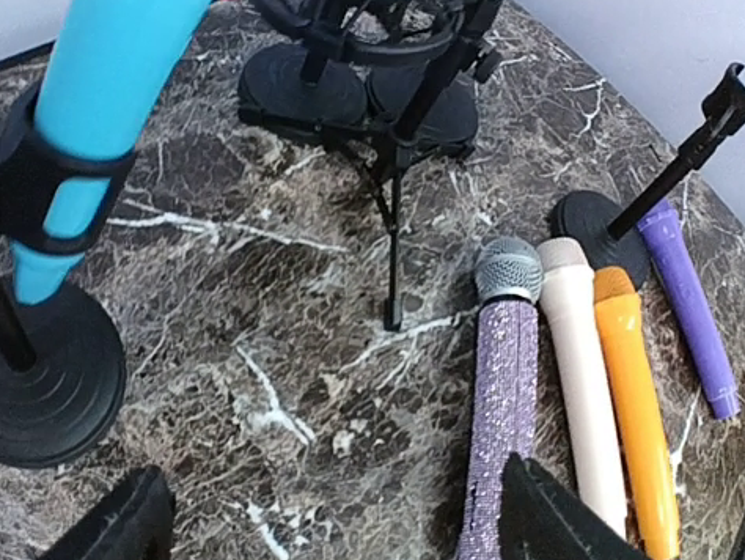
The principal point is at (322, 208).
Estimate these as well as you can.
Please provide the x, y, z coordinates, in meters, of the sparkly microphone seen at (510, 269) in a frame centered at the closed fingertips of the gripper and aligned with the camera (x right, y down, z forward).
(0.124, -0.013, 0.256)
